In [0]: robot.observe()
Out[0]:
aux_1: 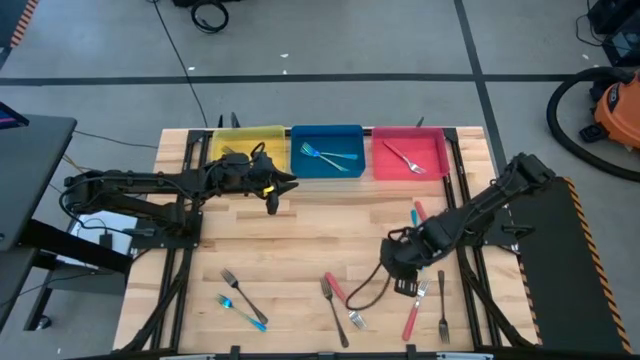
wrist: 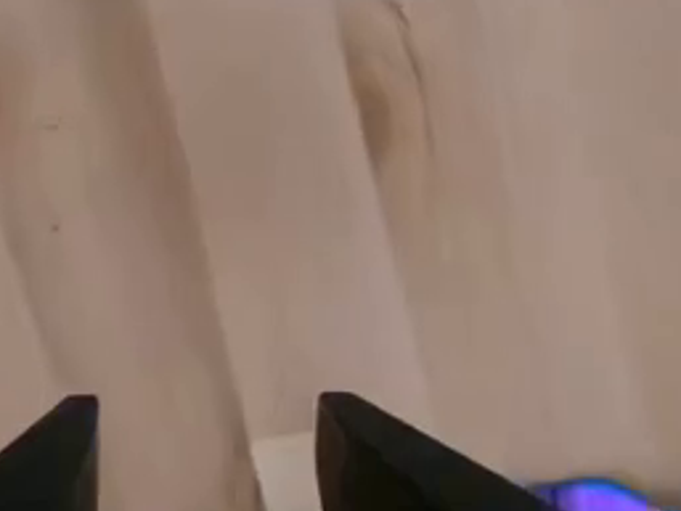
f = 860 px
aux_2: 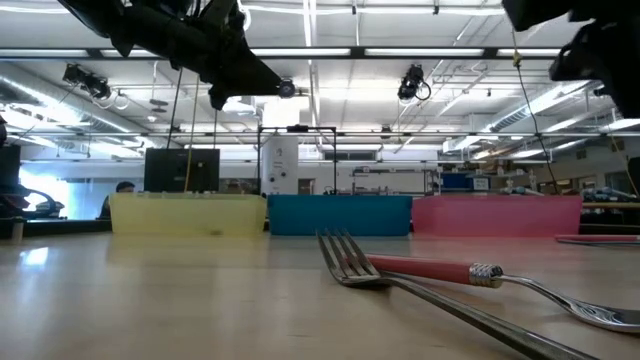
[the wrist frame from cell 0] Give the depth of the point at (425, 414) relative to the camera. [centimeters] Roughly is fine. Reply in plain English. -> Roughly 22 cm from the viewpoint.
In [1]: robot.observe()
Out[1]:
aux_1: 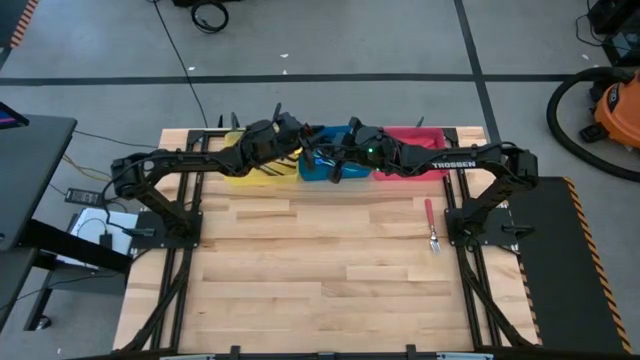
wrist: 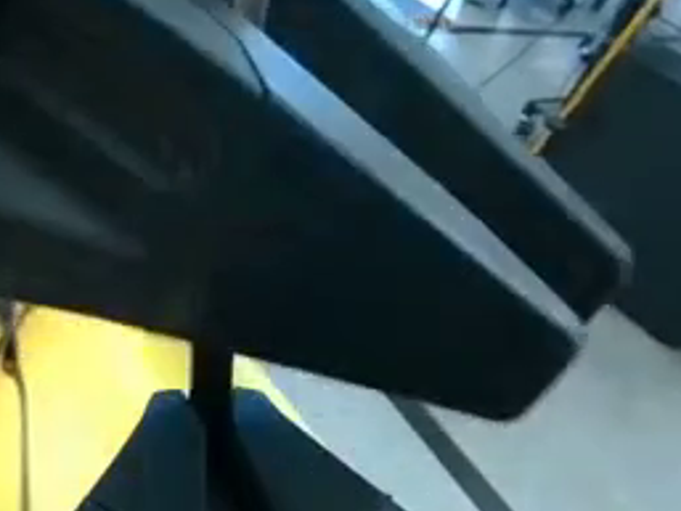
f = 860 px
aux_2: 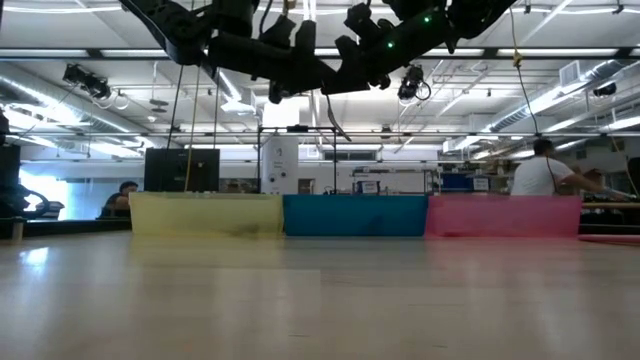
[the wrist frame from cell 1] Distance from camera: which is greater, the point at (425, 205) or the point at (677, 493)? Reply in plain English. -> The farther one is the point at (677, 493).
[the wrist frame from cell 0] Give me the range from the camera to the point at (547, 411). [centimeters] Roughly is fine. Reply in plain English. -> It's about 22 cm away.
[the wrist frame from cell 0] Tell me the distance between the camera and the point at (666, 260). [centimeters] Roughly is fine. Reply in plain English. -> Roughly 21 cm.
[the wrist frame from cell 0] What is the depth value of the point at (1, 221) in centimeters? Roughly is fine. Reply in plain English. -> The camera is 20 cm from the point at (1, 221).
